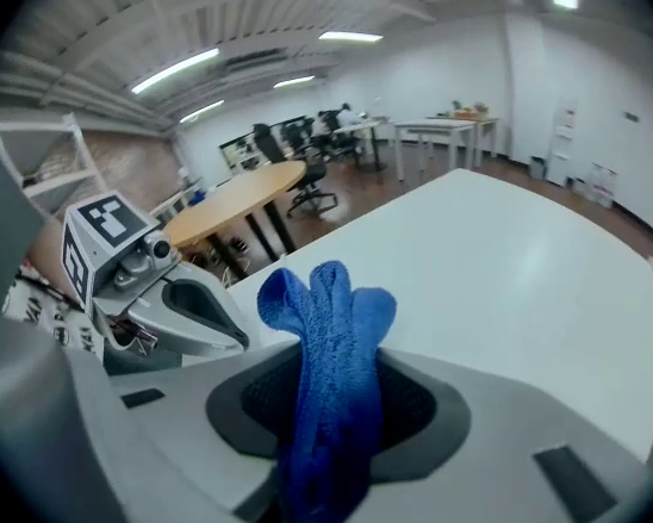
The range from the camera to the cloth near [327, 334] is 8.7 centimetres.
The estimated depth of the point at [403, 111] from the camera is 293.5 centimetres.
From the point at [403, 157] to the cloth near [327, 334] it is 374.9 centimetres.
The depth of the point at [361, 134] is 343.6 centimetres.
From the viewpoint of this photo, the point at [459, 260] is 20.8 centimetres away.
Measured from the camera, the point at [447, 107] is 218.1 centimetres away.
The point at [365, 380] has a depth from the camera of 7.7 centimetres.
Of the point at [406, 327] and the point at [403, 157], the one with the larger depth is the point at [403, 157].
